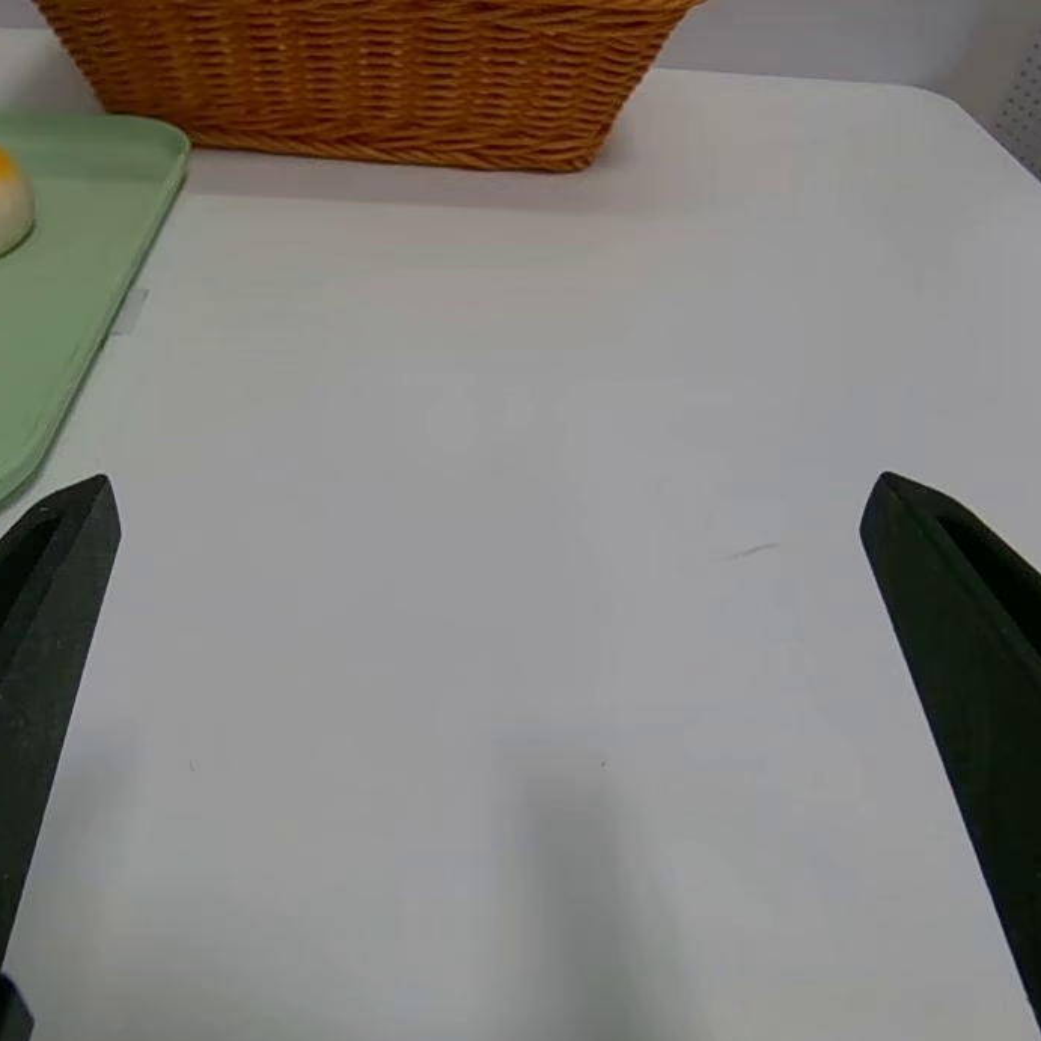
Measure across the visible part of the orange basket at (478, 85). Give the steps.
Physical size ~ 23.0 cm
Edge pixels: (92, 85), (634, 85)
Size in pixels = 634 - 92 = 542 px
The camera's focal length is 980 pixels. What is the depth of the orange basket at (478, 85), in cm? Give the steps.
Depth = focal length * physical size / size in pixels = 980 * 23.0 / 542 = 41.6 cm
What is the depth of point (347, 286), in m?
0.358
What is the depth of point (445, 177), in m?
0.438
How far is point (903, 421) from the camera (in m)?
0.312
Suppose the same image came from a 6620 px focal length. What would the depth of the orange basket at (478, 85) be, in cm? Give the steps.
Depth = focal length * physical size / size in pixels = 6620 * 23.0 / 542 = 280.9 cm
